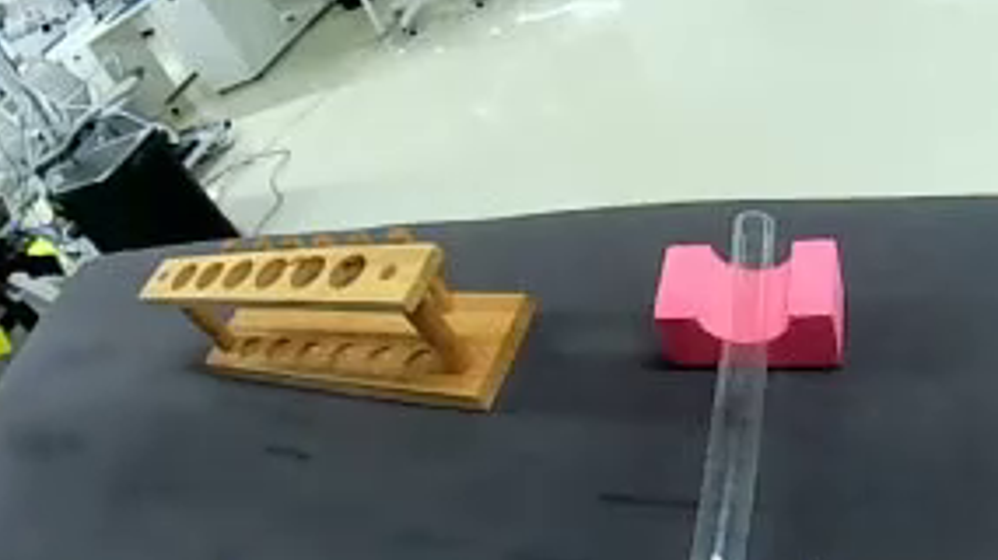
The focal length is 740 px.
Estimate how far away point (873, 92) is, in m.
1.662
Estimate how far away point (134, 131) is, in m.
2.151
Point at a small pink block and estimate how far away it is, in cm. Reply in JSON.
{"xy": [796, 316], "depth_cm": 29.2}
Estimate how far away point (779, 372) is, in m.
0.319
